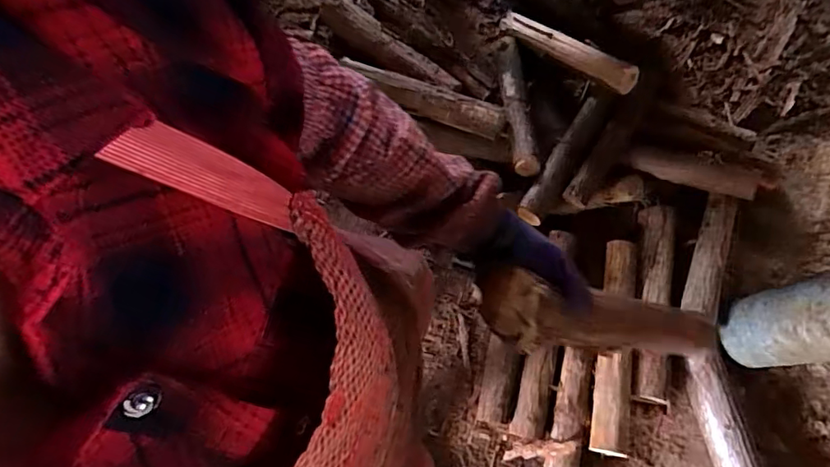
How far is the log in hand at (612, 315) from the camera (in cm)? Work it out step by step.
Edges: (476, 285), (717, 345)
True size ≈ 27.7 cm
Apparent size = √((717 - 476)² + (345 - 285)²) = 248 px
Focal length ≈ 530 px
Distance from the camera = focal length × true size / apparent size = 530 × 27.7 / 248 = 59.2 cm
